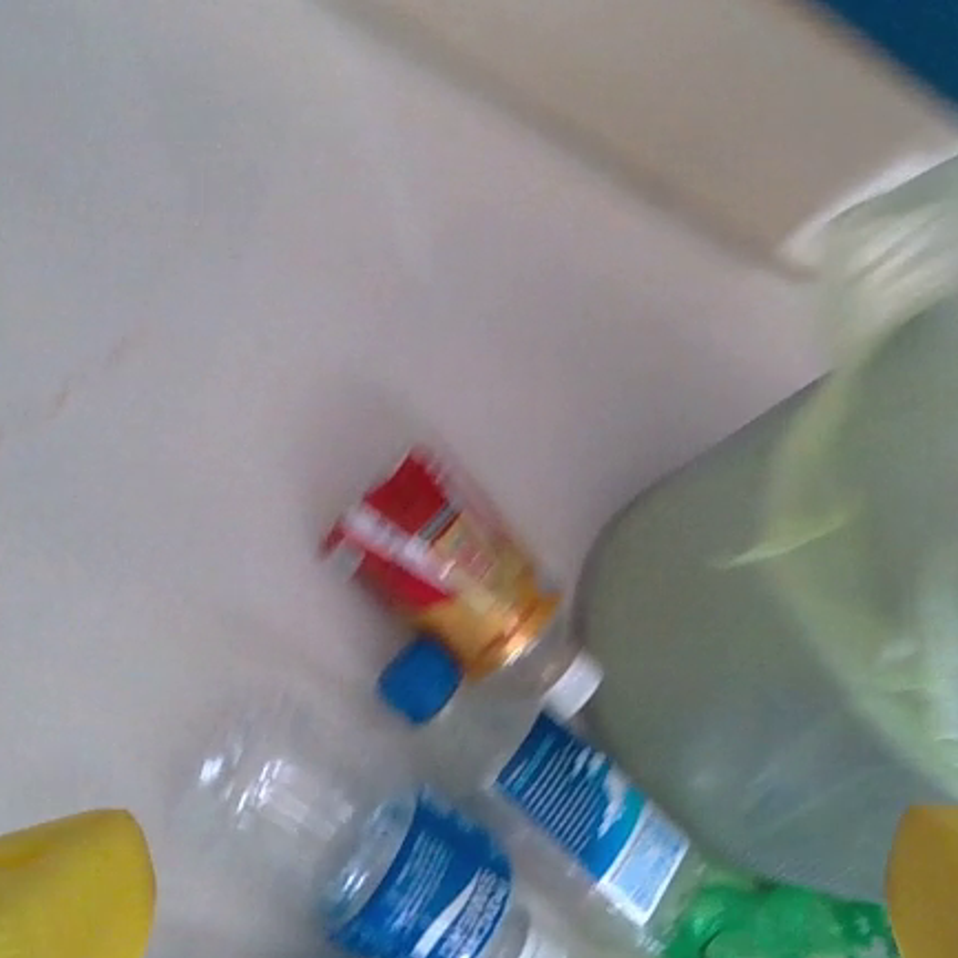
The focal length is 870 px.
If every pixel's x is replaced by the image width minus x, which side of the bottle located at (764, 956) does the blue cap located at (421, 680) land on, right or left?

Right.

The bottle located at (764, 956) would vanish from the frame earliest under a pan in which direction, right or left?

Left.

